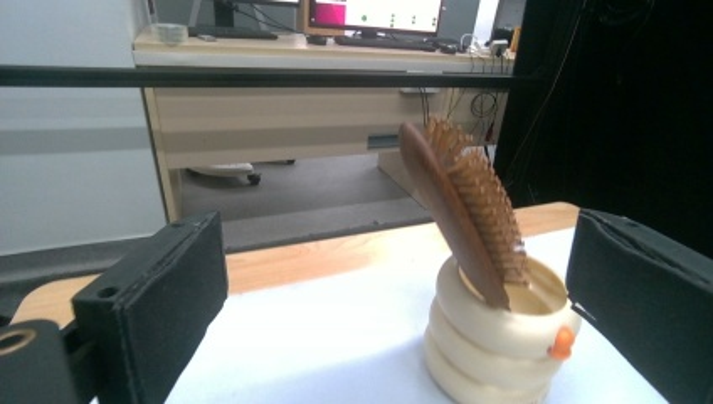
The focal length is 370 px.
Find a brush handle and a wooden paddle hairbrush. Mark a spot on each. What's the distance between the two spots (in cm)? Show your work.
Brush handle: pixel (449, 211), depth ~ 19.1 cm
Wooden paddle hairbrush: pixel (454, 177), depth ~ 18.7 cm
Difference across the image ~ 1.7 cm
Depth difference = 19.1 - 18.7 = 0.4 cm
Straight-line distance = sqrt(difference across the image**2 + depth difference**2) = sqrt(1.7**2 + 0.4**2) = 1.7 cm
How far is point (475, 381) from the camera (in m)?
0.264
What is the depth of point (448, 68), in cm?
144.7
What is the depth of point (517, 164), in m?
1.449
